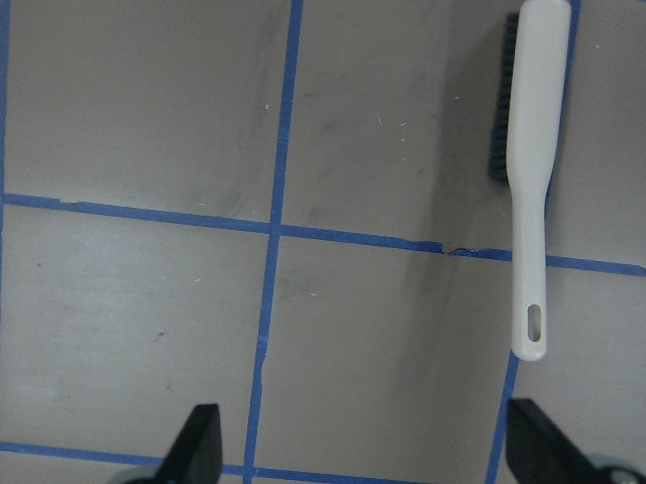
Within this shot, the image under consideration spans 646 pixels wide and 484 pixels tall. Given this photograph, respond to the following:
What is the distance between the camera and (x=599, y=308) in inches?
17.29

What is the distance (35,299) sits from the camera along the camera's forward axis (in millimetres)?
424

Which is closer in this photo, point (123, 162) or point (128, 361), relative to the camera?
point (123, 162)

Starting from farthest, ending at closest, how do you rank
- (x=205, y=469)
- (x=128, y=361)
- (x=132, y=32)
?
(x=128, y=361) > (x=132, y=32) > (x=205, y=469)

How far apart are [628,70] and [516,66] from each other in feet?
0.418

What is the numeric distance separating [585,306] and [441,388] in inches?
6.13

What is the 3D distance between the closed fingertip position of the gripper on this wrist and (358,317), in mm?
275

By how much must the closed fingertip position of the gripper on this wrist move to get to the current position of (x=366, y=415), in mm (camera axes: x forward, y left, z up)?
(290, -29, -108)

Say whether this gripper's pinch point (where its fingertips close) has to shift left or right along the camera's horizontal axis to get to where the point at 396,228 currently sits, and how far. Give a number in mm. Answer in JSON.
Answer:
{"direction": "right", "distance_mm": 52}

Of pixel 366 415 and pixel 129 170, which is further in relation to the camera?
pixel 366 415

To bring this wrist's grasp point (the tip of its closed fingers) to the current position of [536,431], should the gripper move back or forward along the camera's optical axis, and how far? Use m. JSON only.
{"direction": "back", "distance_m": 0.035}

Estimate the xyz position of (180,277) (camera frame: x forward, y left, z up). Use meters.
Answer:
(0.424, 0.131, -0.031)

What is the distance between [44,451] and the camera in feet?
1.469

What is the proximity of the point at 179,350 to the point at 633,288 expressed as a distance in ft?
1.403

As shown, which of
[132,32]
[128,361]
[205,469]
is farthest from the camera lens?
[128,361]

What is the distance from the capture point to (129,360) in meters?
0.435

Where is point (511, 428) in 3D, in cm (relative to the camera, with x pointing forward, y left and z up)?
(14.2, -5.7, -5.6)

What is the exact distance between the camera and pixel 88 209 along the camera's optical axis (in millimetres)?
413

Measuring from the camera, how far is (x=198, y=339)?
0.434 metres

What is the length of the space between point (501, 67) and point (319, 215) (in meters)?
0.202

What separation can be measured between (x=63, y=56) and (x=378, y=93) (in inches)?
10.54

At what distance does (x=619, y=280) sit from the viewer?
435 mm

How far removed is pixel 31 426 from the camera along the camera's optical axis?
44.3 cm

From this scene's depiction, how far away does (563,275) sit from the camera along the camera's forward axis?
43.3 cm

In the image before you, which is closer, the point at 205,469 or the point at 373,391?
the point at 205,469

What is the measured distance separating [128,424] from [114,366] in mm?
59

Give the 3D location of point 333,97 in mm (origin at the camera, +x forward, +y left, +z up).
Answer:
(403, -8, 126)
